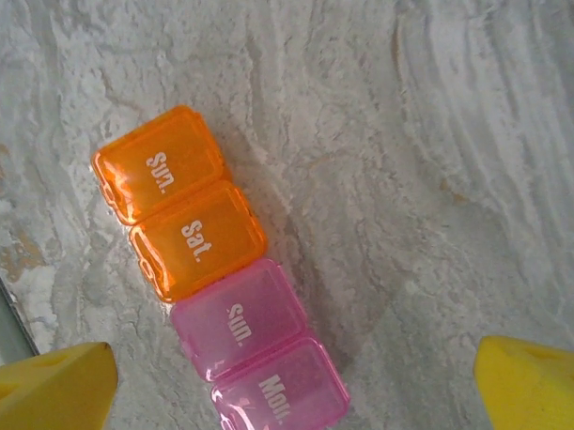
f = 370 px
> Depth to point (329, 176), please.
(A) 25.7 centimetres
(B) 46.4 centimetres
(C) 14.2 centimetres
(C) 14.2 centimetres
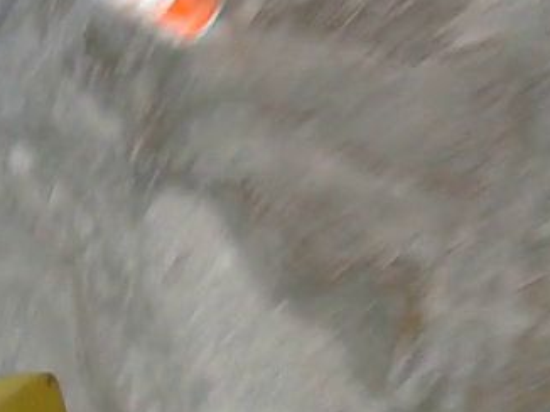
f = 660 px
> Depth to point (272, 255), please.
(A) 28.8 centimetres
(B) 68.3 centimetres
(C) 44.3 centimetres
(A) 28.8 centimetres
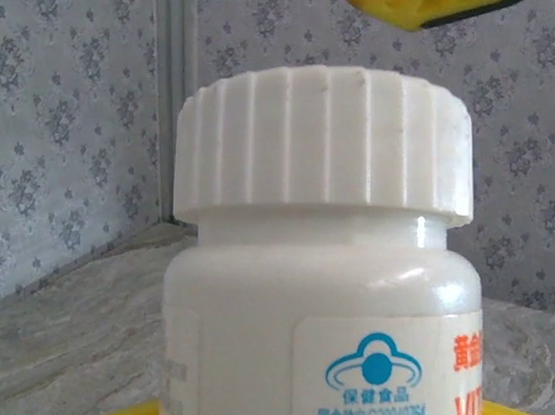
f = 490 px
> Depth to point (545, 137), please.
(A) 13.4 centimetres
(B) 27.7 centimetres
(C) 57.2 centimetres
(C) 57.2 centimetres
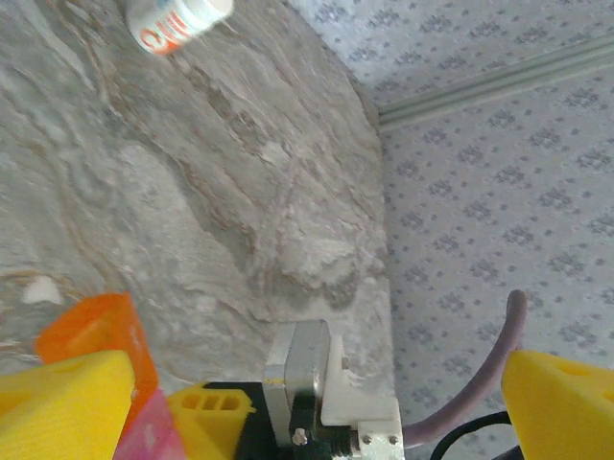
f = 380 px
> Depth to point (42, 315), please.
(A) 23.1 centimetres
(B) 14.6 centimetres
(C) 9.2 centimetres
(A) 23.1 centimetres
